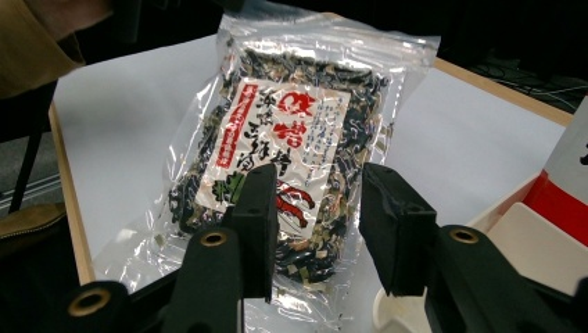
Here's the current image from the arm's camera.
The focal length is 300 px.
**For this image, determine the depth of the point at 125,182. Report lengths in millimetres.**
Depth: 310 mm.

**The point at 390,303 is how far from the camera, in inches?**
That's 7.0 in.

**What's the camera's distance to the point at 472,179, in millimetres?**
Somewhere near 305 mm.

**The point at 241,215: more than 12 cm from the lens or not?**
Nope.

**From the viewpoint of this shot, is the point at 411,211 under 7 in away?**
Yep.

